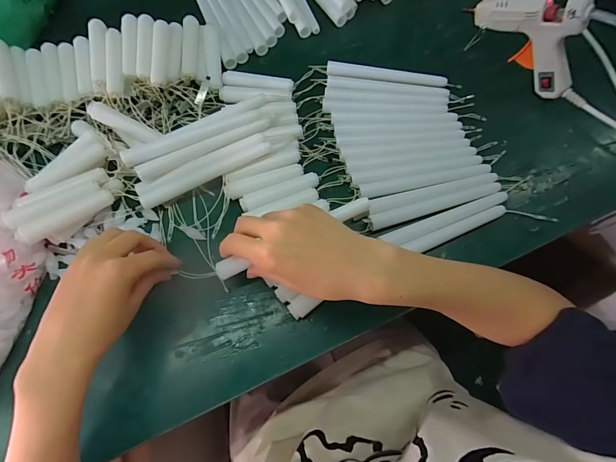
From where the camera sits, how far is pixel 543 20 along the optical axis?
0.346 meters

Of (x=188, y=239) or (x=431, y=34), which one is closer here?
(x=188, y=239)

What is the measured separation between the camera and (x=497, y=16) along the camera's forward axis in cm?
37.5

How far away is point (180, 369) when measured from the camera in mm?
325

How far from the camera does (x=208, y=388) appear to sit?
0.315 meters

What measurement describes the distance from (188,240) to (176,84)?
198mm

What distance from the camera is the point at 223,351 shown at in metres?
0.326

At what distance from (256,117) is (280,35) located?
0.155m

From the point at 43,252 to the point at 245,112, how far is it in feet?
0.854

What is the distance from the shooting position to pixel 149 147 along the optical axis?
0.356m

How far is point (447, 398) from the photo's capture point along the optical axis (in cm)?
37.5

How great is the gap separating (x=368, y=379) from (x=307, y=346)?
236mm

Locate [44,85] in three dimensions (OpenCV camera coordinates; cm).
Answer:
(-31.7, -17.5, 39.9)

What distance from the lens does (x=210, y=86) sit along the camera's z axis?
0.414m

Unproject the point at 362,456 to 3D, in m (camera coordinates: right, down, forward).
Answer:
(0.056, 0.235, 0.357)

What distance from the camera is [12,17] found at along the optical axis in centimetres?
42.5

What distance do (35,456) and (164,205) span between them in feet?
0.764

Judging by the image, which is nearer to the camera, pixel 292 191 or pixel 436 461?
pixel 436 461

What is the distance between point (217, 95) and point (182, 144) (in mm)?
94

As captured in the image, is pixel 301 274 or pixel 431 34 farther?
pixel 431 34

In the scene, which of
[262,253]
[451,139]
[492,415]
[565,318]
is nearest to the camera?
[262,253]

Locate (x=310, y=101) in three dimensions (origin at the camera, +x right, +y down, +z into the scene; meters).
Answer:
(0.002, -0.157, 0.403)

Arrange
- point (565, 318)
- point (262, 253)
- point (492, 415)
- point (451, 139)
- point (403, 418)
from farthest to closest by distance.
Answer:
point (403, 418), point (451, 139), point (492, 415), point (565, 318), point (262, 253)
